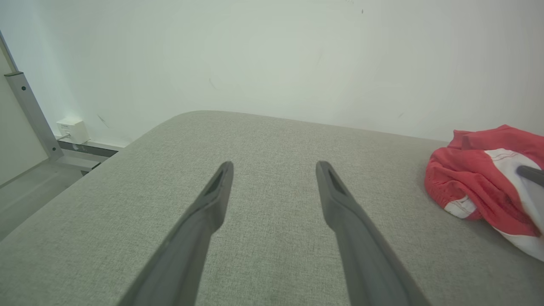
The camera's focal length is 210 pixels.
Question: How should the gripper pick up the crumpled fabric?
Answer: Pinch a raised fold gently between the fingers and lift slowly so it doesn't snag or slip.

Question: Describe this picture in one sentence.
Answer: Two dark gripper fingers point out over a mostly bare grey surface beside a white wall, with a crumpled red and white cloth at the right edge.

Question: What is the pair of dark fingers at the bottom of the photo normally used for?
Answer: Gripping and picking up objects.

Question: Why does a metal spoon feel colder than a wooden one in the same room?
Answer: Metal conducts heat away from your hand faster than wood does.

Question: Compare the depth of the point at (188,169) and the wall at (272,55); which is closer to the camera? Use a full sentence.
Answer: Between the point at (188,169) and the wall at (272,55), the lens is nearest to the point at (188,169).

